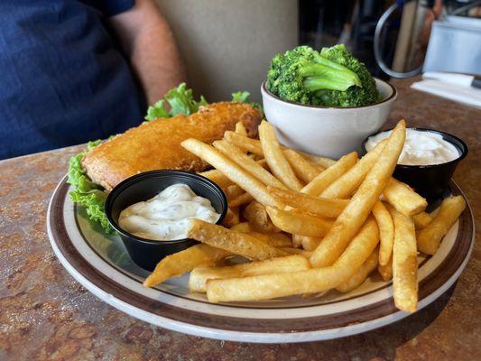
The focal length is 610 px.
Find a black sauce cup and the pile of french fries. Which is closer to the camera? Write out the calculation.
Black sauce cup: pixel (146, 192), depth ≈ 40.8 cm
Pile of french fries: pixel (306, 223), depth ≈ 34.3 cm
Compare the depths: 34.3 < 40.8
Answer: pile of french fries
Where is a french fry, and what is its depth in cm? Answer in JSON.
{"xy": [299, 277], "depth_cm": 31.7}
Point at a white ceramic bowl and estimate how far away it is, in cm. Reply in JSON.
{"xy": [328, 122], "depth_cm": 43.7}
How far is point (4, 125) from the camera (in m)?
0.606
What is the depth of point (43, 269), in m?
0.392
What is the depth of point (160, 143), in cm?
46.0
